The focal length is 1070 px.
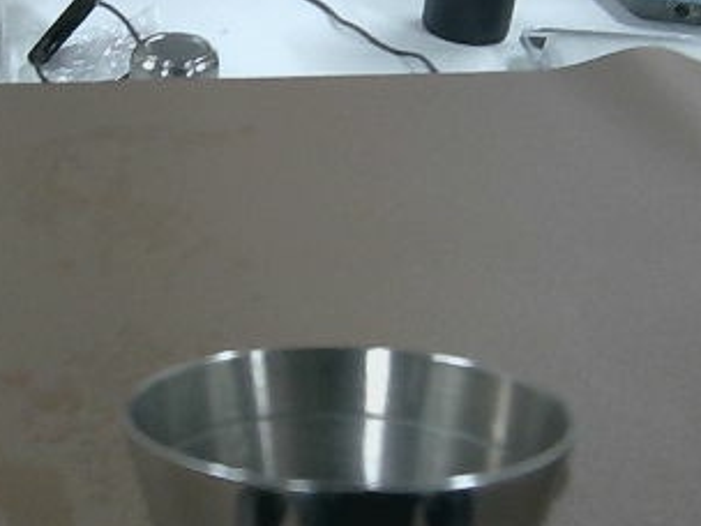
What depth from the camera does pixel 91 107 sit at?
48.5 centimetres

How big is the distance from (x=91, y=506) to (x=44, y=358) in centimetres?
6.5

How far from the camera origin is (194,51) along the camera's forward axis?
0.668 m

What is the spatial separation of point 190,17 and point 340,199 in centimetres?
45.4

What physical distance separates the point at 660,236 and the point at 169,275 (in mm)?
201

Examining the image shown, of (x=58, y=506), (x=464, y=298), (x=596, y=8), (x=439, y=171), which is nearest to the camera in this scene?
(x=58, y=506)

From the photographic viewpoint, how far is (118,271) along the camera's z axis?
387 mm

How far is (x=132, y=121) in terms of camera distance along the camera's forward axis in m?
0.480

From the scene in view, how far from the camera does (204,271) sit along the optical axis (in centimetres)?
39.3

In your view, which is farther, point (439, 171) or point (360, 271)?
point (439, 171)

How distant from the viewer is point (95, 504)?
29.8 centimetres

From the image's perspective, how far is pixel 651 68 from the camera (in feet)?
1.872

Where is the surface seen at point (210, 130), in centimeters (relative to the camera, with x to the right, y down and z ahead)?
(-6.3, -6.0, 47.9)

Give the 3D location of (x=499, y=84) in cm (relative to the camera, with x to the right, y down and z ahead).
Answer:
(7.5, -9.1, 55.2)

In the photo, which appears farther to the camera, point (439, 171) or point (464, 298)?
point (439, 171)

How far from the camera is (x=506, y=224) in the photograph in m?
0.445

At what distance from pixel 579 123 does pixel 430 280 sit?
16.2 cm

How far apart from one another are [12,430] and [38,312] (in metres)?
0.056

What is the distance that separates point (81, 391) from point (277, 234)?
114 millimetres

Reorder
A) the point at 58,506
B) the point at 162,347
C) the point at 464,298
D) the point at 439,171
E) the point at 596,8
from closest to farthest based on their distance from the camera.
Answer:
the point at 58,506 < the point at 162,347 < the point at 464,298 < the point at 439,171 < the point at 596,8

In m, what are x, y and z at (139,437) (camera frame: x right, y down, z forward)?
(-0.038, 0.032, 0.194)

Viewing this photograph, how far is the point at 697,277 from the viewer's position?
0.428m

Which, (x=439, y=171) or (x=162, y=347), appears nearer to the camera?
(x=162, y=347)
